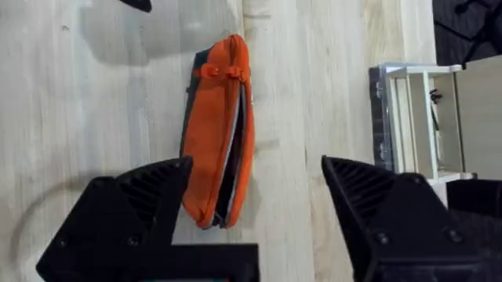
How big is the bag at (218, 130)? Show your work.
True size ≈ 22.5 cm
Edge pixels: (211, 225), (225, 37)
Size in the image = √((225 − 211)² + (225 − 37)²) = 189 px
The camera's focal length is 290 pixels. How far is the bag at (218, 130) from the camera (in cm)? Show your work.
Depth = focal length × true size ÷ size in the image = 290 × 22.5 ÷ 189 = 34.5 cm
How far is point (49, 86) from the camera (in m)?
0.325
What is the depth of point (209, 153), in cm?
32.3
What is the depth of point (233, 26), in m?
0.412
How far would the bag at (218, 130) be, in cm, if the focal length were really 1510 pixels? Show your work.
Depth = focal length × true size ÷ size in the image = 1510 × 22.5 ÷ 189 = 179.8 cm
